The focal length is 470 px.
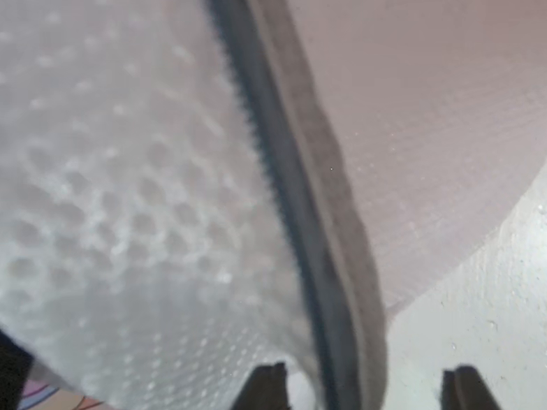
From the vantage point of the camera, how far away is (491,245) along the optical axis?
203 mm

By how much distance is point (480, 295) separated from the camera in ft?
0.72

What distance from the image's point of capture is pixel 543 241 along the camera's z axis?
0.591 ft

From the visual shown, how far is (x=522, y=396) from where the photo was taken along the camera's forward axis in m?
0.22

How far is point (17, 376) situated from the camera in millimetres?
131

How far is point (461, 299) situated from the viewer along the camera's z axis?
9.05 inches

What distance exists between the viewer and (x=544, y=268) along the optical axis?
0.603ft

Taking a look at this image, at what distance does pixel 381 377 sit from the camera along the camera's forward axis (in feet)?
0.28
